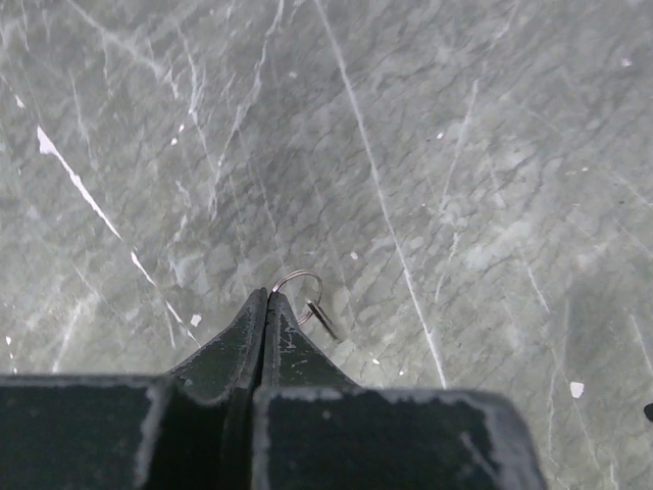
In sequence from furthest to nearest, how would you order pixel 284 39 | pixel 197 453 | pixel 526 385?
pixel 284 39, pixel 526 385, pixel 197 453

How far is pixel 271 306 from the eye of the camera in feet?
0.403

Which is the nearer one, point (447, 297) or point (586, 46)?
point (447, 297)

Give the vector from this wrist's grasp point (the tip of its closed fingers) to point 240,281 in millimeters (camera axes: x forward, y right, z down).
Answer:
(137, -38, 5)

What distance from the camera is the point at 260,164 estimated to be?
0.294 m

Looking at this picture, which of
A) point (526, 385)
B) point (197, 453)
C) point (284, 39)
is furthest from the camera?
point (284, 39)

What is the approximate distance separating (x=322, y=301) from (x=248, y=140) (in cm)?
11.9

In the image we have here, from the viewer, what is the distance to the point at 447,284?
11.42 inches

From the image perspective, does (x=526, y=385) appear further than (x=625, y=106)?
No

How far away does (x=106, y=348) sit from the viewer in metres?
0.277

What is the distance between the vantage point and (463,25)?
0.311m

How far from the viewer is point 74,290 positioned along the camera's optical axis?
28.0 centimetres

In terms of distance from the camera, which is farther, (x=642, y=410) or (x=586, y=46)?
(x=586, y=46)

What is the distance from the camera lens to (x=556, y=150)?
0.303m

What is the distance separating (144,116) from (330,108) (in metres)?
0.128

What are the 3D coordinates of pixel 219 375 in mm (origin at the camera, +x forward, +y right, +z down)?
(77, -19, 23)

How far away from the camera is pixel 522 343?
0.944ft

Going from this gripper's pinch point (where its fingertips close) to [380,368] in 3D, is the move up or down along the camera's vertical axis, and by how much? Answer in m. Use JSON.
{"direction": "down", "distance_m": 0.060}

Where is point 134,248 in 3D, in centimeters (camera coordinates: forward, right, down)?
(28.5, -12.9, 0.2)

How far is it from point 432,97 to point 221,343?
25.9 cm

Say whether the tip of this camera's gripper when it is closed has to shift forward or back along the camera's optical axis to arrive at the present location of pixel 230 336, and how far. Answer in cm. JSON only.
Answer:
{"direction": "back", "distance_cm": 4.9}

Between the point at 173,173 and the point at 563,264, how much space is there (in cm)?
26.2

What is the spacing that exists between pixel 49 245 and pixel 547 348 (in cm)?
33.3

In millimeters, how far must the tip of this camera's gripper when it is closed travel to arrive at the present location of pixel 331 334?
142

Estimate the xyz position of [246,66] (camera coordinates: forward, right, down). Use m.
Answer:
(0.302, -0.056, -0.123)

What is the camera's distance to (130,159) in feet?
0.956

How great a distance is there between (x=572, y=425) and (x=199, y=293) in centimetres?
24.9
